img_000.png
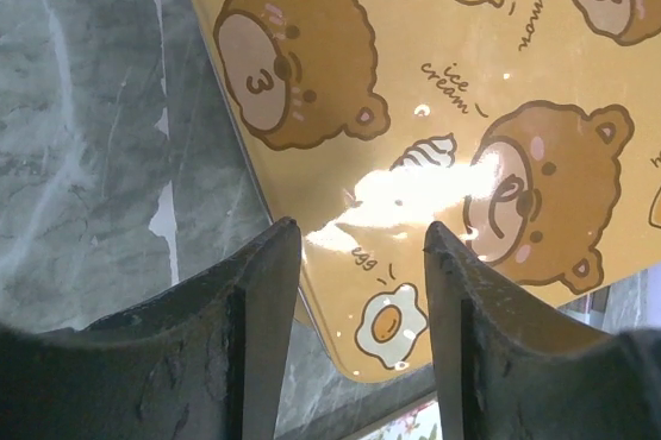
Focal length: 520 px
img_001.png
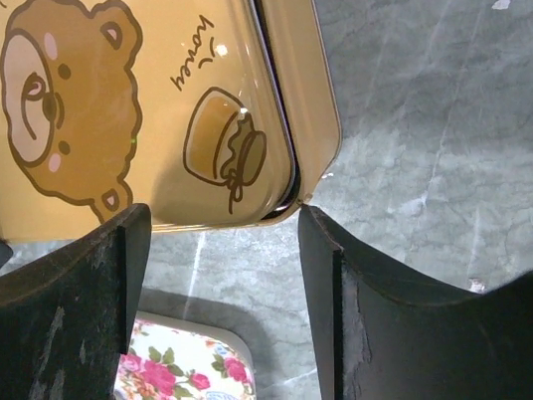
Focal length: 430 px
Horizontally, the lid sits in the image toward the left.
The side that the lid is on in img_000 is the right.
